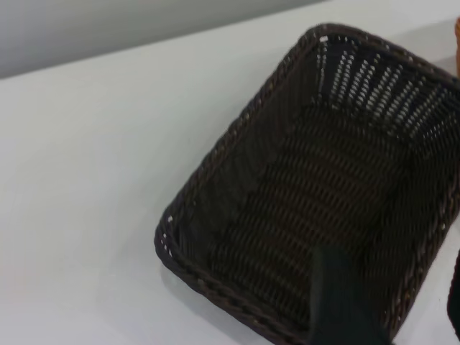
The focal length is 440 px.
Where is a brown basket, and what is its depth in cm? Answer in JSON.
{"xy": [339, 157], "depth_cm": 51.7}
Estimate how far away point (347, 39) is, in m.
0.503
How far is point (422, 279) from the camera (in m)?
0.362
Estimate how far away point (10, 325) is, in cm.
45.8
